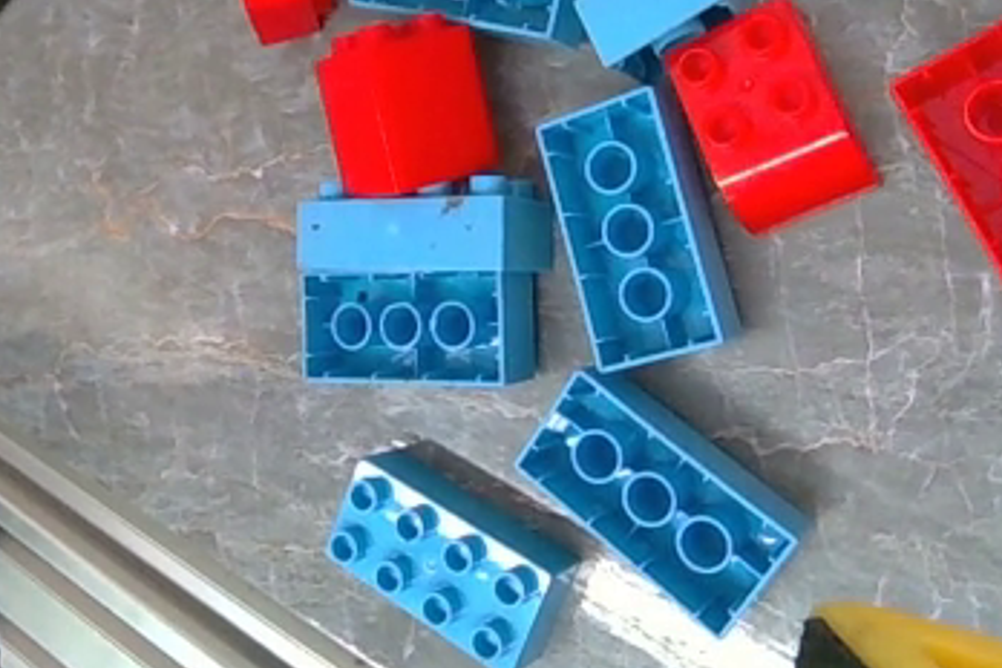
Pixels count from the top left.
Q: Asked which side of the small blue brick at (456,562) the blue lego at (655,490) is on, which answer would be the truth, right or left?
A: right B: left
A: A
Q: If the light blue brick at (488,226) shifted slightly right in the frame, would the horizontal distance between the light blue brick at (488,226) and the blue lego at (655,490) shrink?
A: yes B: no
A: A
